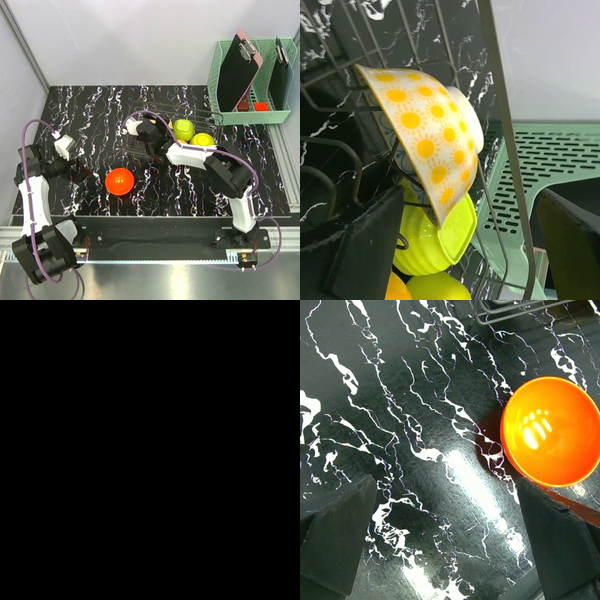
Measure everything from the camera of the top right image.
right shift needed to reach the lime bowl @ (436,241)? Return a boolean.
False
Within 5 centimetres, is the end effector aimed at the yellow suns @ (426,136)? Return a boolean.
True
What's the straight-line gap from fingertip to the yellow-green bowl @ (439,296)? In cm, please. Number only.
15.3
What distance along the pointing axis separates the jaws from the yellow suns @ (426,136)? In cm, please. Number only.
1.6
